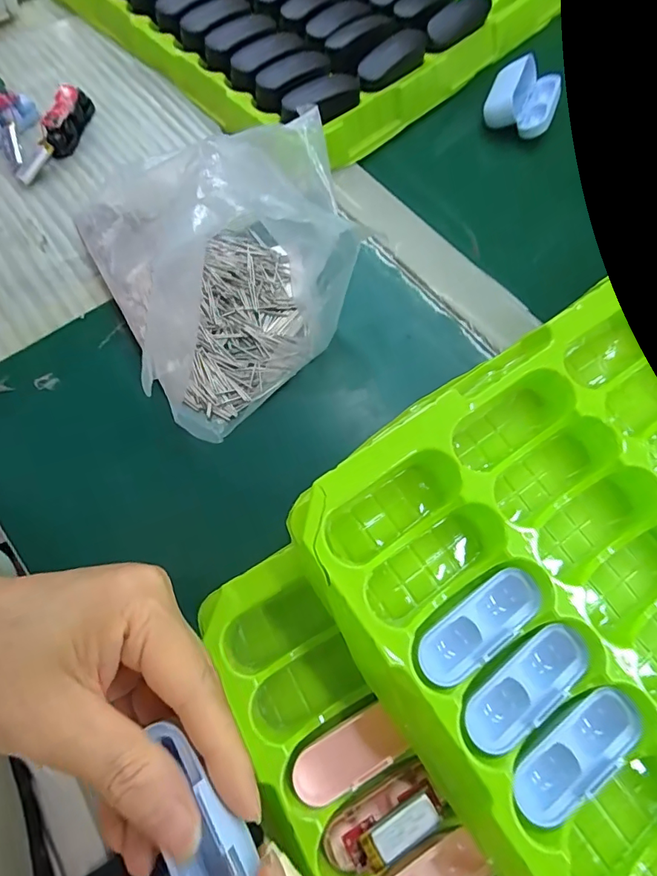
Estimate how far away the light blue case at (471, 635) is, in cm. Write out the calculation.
Edge pixels: (422, 675), (534, 579)
Actual span ≈ 6.6 cm
Span in pixels = √((534 - 422)² + (675 - 579)²) = 148 px
Focal length ≈ 480 px
Depth = focal length · actual span / span in pixels = 480 · 6.6 / 148 = 21.4 cm
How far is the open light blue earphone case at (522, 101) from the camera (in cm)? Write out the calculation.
Edge pixels: (531, 53), (501, 129)
Actual span ≈ 6.6 cm
Span in pixels = √((531 - 501)² + (129 - 53)²) = 82 px
Depth = focal length · actual span / span in pixels = 480 · 6.6 / 82 = 38.6 cm
